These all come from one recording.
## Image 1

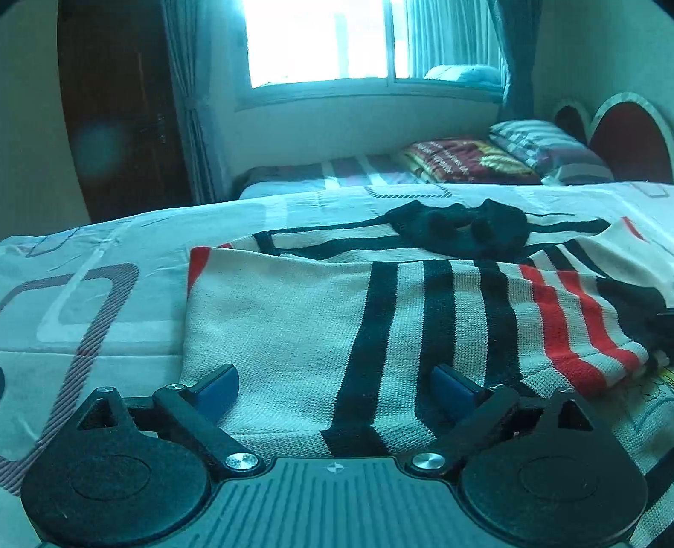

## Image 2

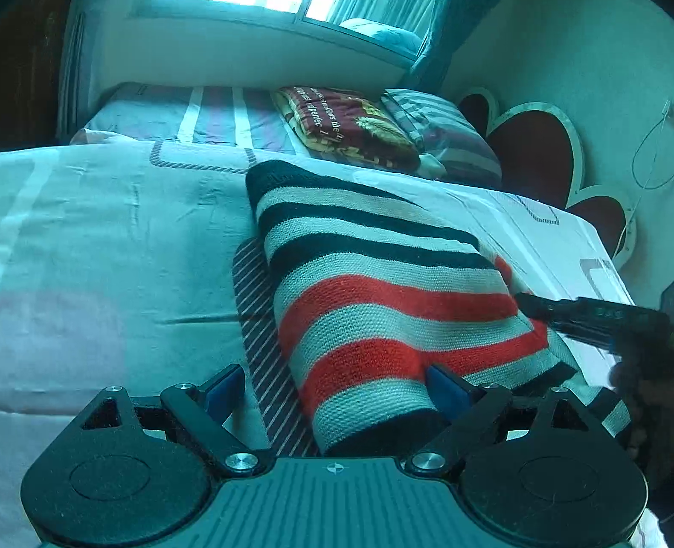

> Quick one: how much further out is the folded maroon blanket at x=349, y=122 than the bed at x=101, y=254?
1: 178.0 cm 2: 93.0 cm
2
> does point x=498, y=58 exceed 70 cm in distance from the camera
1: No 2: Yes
2
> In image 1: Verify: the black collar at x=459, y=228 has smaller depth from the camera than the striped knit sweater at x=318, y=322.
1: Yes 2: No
2
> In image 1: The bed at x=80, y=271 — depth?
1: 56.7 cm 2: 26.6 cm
2
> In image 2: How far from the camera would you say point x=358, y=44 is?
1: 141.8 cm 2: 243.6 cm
1
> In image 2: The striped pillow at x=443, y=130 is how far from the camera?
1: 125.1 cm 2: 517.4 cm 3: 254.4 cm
1
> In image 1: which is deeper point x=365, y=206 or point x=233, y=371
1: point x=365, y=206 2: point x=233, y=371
1
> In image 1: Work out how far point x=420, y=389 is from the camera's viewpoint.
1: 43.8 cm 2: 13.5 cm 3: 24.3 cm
2
